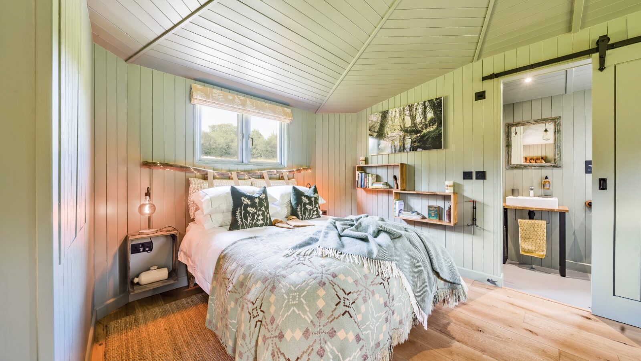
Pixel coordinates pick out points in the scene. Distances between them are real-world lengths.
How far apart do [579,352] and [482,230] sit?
128 cm

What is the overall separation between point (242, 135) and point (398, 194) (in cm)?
241

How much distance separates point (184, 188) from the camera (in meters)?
2.65

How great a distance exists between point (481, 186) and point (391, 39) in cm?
196

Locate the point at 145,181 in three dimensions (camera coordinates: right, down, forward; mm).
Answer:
(-1843, 6, 2391)

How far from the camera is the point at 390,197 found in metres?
3.60

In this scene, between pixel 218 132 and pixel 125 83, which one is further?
pixel 218 132

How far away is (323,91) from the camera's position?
3289 millimetres

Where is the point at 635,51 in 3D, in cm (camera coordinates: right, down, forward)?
(262, -107, 189)

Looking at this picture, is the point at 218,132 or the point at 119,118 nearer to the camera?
the point at 119,118

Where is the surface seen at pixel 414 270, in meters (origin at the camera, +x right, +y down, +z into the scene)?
(0.65, 0.63, 1.58)

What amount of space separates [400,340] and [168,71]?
329 centimetres

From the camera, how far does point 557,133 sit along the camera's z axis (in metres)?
3.18

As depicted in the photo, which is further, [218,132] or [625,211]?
[218,132]

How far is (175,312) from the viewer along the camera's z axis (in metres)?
2.08

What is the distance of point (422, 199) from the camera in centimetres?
322

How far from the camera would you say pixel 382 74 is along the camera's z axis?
2932 millimetres

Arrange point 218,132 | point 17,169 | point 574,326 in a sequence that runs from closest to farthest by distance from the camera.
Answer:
1. point 17,169
2. point 574,326
3. point 218,132

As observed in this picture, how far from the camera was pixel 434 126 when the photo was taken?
3.07 m

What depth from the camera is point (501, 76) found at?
2551 mm

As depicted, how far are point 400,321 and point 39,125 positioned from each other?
6.33 ft

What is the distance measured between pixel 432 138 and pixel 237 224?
2.68 m

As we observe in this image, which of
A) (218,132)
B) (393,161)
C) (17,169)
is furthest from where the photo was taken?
(393,161)
